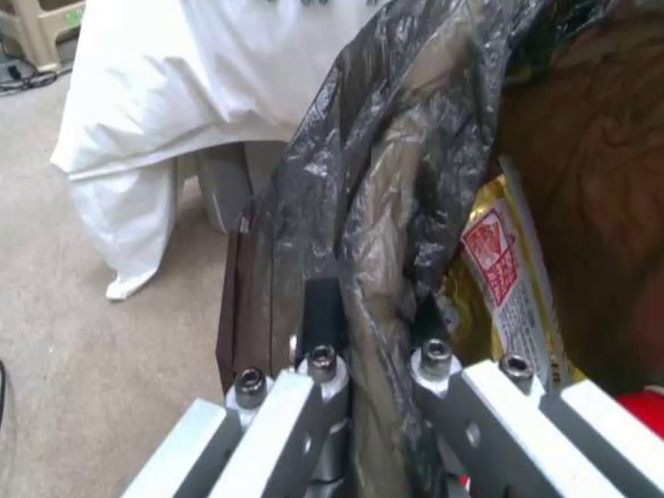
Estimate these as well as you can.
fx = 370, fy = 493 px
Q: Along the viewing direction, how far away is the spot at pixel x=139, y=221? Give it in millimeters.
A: Estimated at 660 mm.
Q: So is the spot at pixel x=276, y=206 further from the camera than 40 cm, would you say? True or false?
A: false
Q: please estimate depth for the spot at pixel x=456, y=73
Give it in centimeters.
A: Roughly 11.0 cm.
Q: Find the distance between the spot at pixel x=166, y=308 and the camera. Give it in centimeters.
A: Its depth is about 67.5 cm.
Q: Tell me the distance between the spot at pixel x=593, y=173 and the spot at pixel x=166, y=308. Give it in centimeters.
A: Somewhere around 66.5 cm.
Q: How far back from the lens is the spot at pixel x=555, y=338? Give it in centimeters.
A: Its depth is about 20.8 cm.
